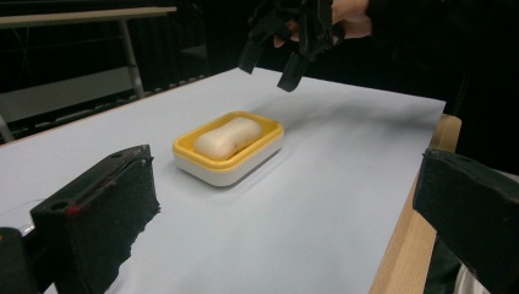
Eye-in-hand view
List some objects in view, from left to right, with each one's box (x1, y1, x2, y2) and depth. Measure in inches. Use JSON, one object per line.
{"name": "yellow and white soap dish", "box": [173, 111, 284, 186], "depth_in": 11.7}
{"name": "white soap bar", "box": [195, 118, 262, 160], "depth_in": 12.2}

